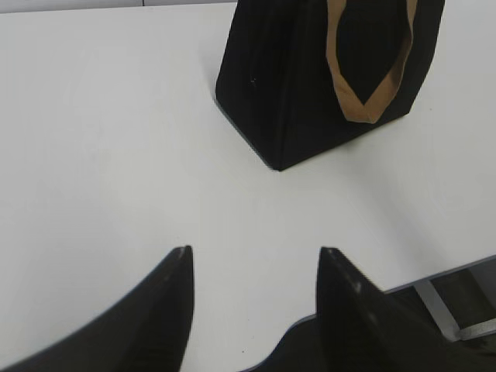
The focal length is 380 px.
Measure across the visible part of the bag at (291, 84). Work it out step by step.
Physical span ≈ 26.5 cm
Edge pixels: (216, 84), (421, 84)
Span in pixels = 421 - 216 = 205 px
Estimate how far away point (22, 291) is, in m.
0.332
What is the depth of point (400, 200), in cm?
44.5
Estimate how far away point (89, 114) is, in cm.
47.4
